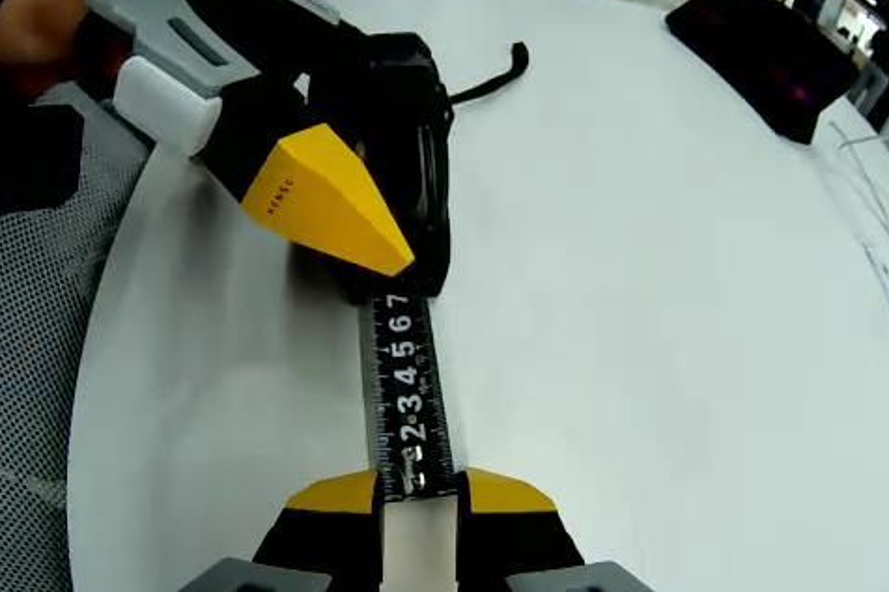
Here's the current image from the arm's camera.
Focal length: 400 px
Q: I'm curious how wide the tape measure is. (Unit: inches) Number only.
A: 0.9
